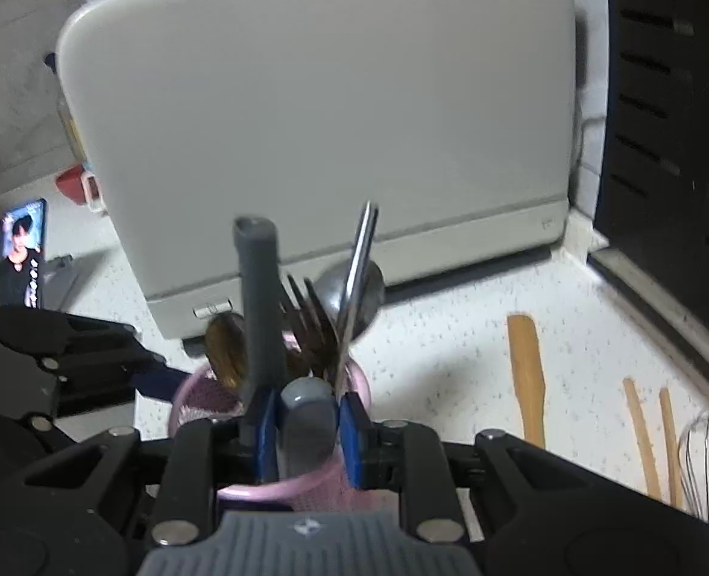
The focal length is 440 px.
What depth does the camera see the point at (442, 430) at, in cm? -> Looks like 28.1 centimetres.
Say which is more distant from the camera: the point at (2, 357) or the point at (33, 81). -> The point at (33, 81) is more distant.
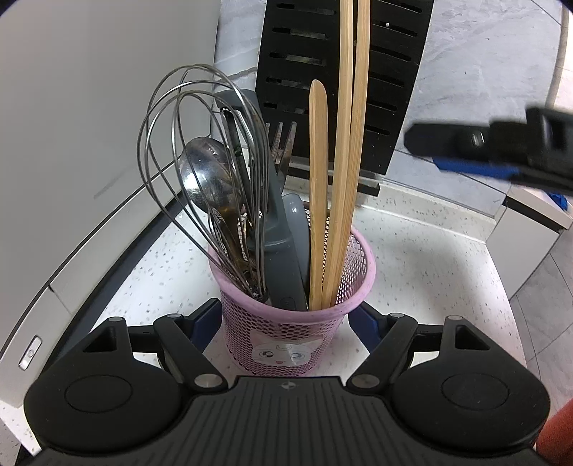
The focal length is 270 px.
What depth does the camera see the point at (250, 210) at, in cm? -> Looks like 11.5 centimetres.
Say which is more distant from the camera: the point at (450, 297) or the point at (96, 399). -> The point at (450, 297) is more distant.
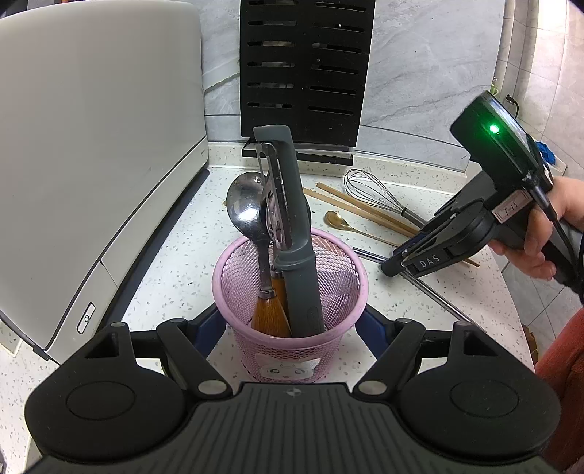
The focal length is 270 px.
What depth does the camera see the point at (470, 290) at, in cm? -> Looks like 27.0 centimetres.
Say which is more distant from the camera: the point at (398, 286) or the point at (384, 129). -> The point at (384, 129) is more distant.
